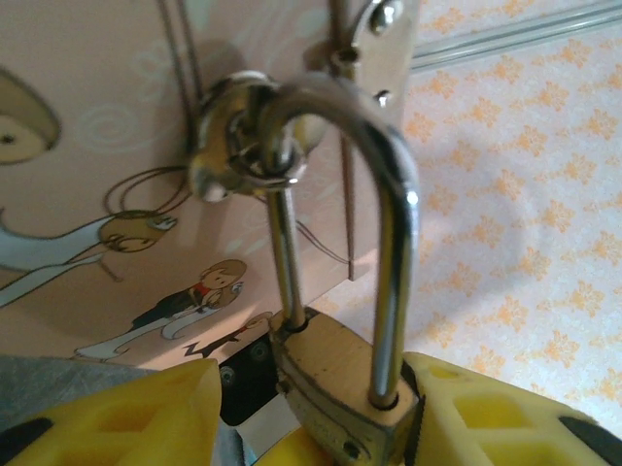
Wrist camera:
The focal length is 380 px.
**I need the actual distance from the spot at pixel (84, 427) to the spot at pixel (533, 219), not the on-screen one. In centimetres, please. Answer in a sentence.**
I get 73.3 cm.

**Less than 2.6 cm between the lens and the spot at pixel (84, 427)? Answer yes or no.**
No.

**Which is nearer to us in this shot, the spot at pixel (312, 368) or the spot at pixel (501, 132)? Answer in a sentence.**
The closer one is the spot at pixel (312, 368).

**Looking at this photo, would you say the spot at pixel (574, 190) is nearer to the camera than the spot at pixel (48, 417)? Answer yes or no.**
No.

